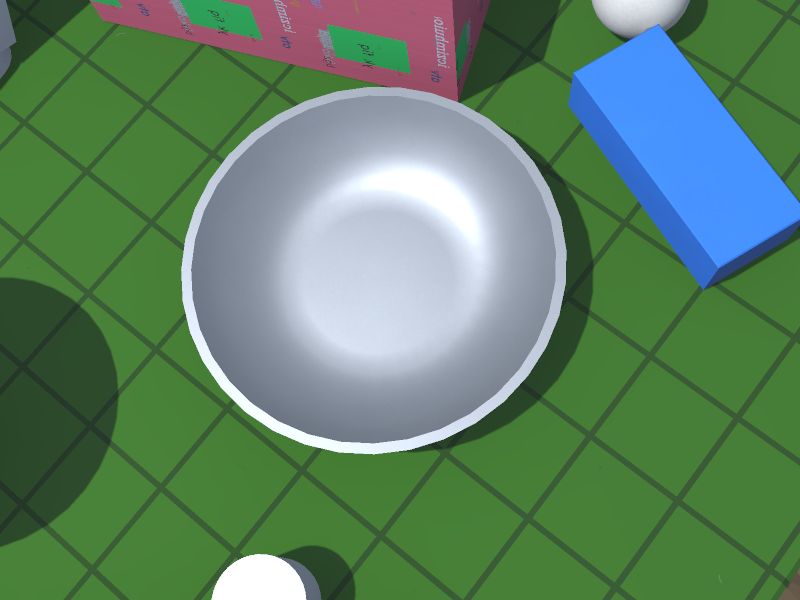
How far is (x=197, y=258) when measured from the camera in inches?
11.57

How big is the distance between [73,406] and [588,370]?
0.524 feet

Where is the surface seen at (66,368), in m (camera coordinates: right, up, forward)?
(-0.105, -0.022, 0.311)

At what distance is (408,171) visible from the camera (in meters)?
0.313

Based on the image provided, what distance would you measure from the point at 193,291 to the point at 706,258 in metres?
0.150

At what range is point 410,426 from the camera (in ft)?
0.915

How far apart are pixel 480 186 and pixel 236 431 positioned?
10.6cm

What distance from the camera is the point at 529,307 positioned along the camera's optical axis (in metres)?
0.288

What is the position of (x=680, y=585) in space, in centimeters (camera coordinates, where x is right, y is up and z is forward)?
(7.9, -8.0, 27.7)

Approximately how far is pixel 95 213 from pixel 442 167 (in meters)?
0.116

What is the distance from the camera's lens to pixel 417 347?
299 mm

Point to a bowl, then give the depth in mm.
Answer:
[373,270], 307 mm

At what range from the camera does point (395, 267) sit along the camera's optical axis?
0.307 m

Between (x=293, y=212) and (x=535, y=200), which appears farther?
(x=293, y=212)

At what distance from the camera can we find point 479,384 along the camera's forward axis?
11.15 inches

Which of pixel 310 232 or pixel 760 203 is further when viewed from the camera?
pixel 310 232

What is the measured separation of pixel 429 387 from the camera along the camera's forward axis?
0.292 meters
